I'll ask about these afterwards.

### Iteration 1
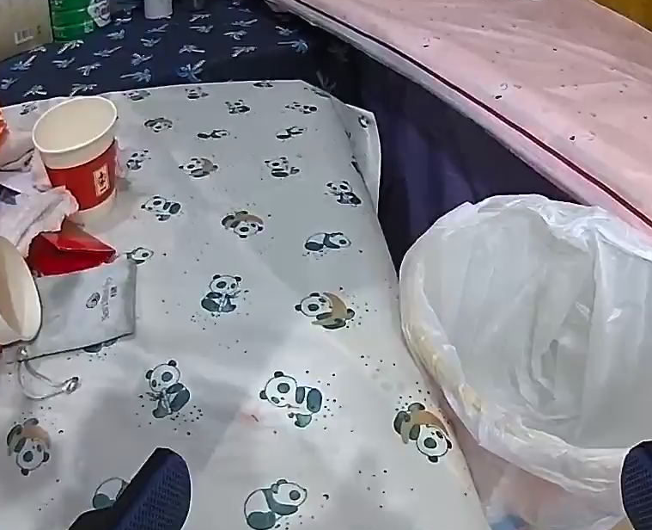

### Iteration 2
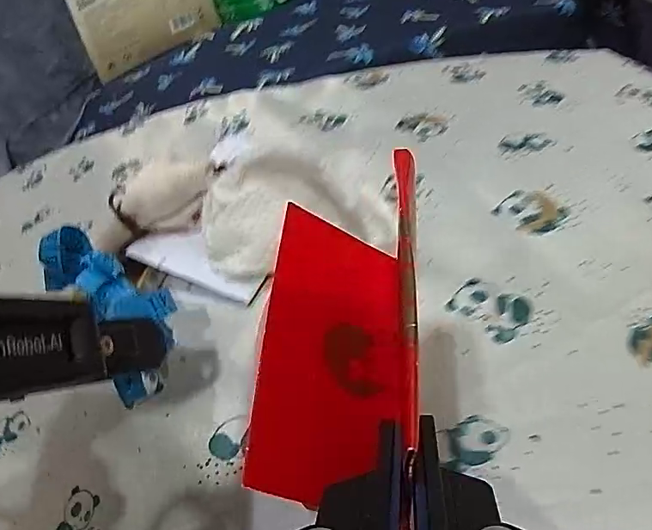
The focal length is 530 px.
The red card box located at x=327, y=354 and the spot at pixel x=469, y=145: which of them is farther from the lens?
The spot at pixel x=469, y=145.

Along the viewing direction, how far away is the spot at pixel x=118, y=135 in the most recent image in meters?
Looks like 0.472 m.

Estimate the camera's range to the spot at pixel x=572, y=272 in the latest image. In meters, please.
Close to 0.213 m.

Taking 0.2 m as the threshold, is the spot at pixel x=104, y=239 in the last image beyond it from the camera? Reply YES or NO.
YES

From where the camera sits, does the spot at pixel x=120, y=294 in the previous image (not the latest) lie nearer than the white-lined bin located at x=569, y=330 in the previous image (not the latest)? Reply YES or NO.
YES

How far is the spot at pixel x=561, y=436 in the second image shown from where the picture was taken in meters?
About 0.161 m.

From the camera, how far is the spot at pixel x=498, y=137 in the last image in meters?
About 0.307 m from the camera.

